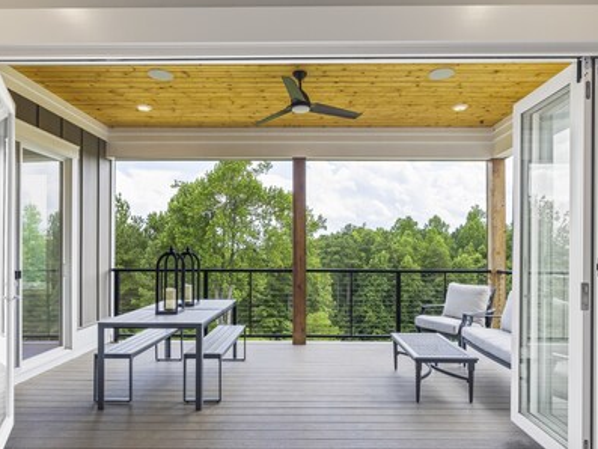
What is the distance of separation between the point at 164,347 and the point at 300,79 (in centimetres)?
312

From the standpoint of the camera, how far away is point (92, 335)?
568cm

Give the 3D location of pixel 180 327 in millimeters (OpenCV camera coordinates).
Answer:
(-833, 726, 3513)

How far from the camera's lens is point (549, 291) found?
2.87 m

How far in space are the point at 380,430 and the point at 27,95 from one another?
4037 mm

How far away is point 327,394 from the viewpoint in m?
3.88

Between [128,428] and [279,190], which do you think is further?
[279,190]

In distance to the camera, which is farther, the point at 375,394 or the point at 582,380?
the point at 375,394

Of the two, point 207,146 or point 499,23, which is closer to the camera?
point 499,23

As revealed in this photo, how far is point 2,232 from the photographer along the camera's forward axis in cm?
279

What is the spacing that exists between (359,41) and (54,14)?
53.2 inches

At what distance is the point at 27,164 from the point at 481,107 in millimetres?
4508

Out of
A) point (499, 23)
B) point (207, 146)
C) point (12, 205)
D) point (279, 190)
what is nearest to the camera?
point (499, 23)

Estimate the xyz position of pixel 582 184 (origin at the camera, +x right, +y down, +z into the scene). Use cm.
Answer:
(136, -19, 240)

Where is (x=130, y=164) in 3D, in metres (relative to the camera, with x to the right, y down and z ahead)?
(-2.38, -0.83, 7.17)

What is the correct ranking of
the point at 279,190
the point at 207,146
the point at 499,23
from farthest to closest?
the point at 279,190 > the point at 207,146 > the point at 499,23

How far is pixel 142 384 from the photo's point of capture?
413 cm

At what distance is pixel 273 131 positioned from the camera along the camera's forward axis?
6.12 m

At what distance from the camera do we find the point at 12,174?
2.95 metres

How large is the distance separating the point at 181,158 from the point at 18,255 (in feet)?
7.85

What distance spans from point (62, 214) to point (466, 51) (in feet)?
15.0

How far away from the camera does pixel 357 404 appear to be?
361 cm

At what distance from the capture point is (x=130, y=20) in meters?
2.27
